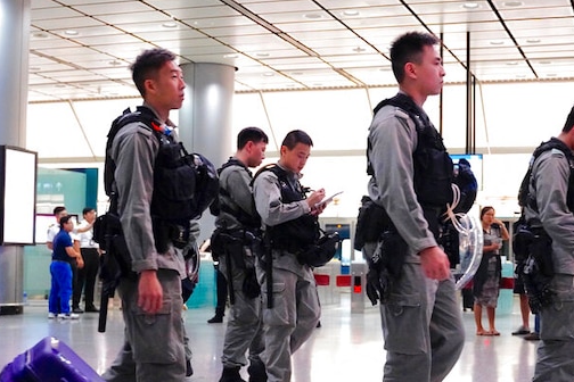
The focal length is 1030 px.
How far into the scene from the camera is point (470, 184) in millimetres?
4310

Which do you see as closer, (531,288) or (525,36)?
(531,288)

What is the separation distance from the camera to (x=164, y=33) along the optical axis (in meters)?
17.1

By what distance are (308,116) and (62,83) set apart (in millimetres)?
5376

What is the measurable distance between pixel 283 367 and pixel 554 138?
199cm

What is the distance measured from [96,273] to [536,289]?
11.8 m

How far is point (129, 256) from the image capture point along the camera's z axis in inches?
139

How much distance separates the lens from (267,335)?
6.00 m

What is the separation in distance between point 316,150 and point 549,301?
58.7ft

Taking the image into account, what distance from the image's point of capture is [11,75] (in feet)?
41.9

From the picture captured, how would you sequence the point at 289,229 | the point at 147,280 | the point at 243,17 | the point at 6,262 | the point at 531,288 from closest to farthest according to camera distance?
the point at 147,280, the point at 531,288, the point at 289,229, the point at 6,262, the point at 243,17

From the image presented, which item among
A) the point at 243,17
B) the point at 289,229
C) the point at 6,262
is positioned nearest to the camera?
the point at 289,229

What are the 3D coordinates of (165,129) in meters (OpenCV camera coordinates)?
(-0.44, -0.23, 3.76)

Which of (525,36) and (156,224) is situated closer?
(156,224)

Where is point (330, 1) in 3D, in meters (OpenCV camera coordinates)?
(0.61, -2.67, 14.83)

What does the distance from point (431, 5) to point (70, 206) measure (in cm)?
781

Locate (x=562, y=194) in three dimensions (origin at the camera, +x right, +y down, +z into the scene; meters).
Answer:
(1.27, 0.02, 4.84)

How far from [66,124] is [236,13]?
10.3 m

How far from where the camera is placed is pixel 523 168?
72.9ft

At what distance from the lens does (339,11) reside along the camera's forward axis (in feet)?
50.6

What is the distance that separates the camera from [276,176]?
603 cm

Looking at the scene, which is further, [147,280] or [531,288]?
[531,288]

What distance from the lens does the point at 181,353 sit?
3589 mm
